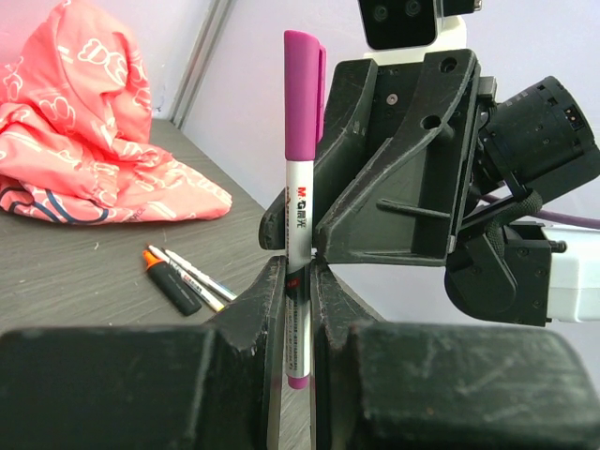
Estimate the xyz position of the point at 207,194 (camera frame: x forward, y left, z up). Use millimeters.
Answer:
(572, 144, 50)

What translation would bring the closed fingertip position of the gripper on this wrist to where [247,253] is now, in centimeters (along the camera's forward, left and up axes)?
(41.0, 7.9, -2.4)

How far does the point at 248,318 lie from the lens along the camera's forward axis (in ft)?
0.283

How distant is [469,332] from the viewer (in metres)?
0.035

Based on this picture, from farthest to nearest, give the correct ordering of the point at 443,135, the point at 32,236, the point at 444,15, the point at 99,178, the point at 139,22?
the point at 139,22 > the point at 99,178 > the point at 32,236 > the point at 444,15 > the point at 443,135

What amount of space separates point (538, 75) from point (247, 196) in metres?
0.499

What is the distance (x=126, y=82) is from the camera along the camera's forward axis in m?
0.476

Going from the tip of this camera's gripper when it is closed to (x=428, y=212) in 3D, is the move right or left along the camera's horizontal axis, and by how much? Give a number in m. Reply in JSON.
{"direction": "right", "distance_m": 0.060}

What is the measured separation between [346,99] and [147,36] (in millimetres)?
637

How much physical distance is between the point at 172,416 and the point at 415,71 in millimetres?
197

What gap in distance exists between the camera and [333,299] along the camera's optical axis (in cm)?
10.0

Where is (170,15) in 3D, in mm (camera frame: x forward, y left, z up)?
(675, 242, 392)

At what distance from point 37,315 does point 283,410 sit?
25.1 centimetres

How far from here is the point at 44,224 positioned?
0.409 meters

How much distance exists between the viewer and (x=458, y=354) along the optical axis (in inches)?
1.31

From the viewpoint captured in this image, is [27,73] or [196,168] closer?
[27,73]

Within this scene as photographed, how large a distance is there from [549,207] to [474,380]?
23.13 inches

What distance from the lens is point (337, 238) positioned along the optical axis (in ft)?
0.419

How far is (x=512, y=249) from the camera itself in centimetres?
23.7

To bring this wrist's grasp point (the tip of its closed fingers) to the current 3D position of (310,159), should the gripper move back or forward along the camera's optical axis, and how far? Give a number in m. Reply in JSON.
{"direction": "back", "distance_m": 0.020}

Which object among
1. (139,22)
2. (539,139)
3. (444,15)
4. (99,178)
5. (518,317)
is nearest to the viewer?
(444,15)

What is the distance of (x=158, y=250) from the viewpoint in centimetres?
45.9

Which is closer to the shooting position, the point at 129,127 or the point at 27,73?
the point at 27,73

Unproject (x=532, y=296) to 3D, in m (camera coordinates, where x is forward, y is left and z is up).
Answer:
(0.238, -0.152, -0.046)

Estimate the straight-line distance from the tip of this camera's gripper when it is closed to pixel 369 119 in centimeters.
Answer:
9.5

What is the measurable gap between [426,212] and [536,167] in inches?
4.26
